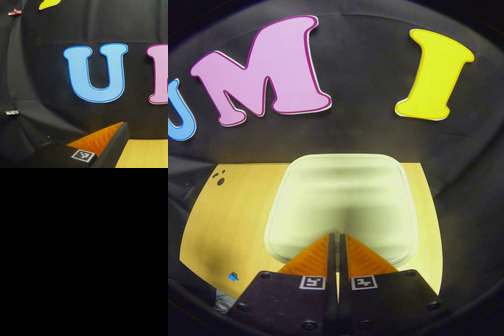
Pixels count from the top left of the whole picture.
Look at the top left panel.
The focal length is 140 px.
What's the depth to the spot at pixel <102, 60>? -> around 59.2 cm
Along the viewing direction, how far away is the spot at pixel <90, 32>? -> around 58.9 cm
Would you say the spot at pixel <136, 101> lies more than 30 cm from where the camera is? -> yes
